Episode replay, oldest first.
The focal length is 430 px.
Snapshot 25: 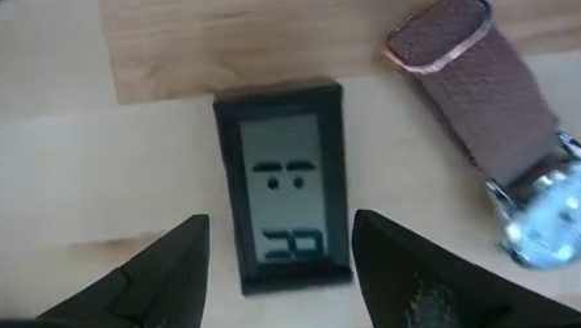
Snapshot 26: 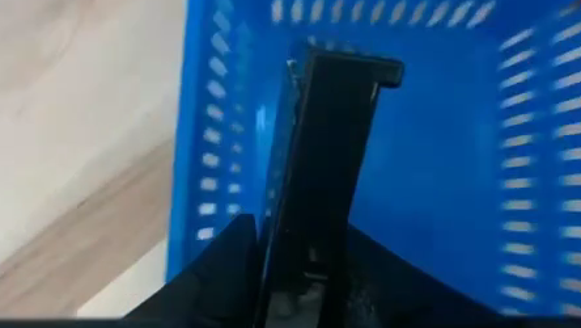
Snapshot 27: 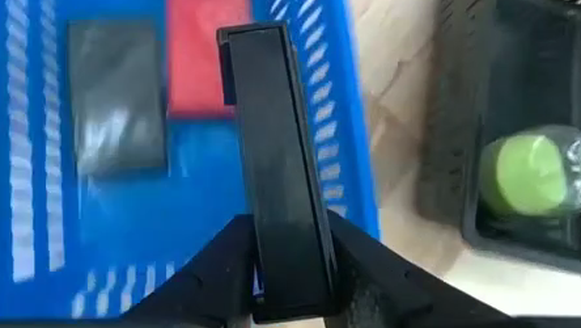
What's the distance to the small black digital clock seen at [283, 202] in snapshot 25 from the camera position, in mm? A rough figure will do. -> 124
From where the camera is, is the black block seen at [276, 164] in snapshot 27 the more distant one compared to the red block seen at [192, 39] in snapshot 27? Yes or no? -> No.
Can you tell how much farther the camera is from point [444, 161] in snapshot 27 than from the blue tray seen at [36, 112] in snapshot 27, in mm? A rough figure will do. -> 44
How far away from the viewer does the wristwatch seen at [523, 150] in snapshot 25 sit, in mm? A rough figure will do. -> 124
